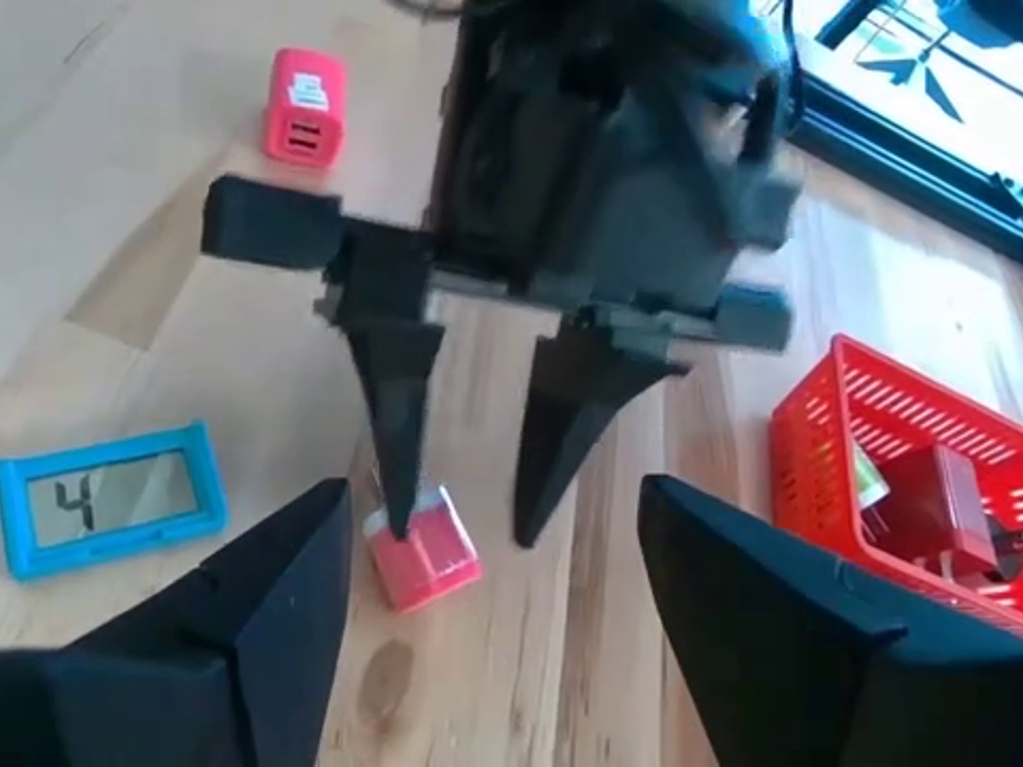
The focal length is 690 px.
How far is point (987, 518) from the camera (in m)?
0.341
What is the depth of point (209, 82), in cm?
33.0
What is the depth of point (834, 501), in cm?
29.0
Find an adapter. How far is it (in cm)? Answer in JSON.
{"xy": [425, 559], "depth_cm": 22.8}
